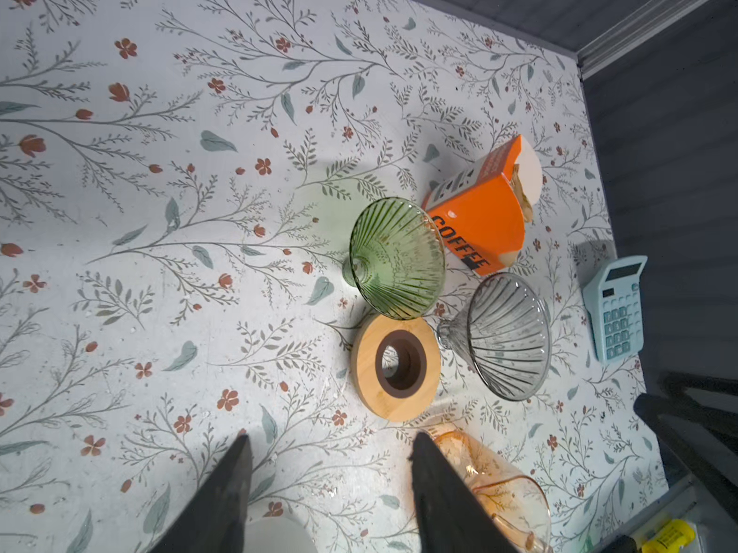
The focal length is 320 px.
<question>How far off is the green dripper located at 396,256 from the hand's fingertips (inches)? A rough figure will do.</question>
<answer>9 inches</answer>
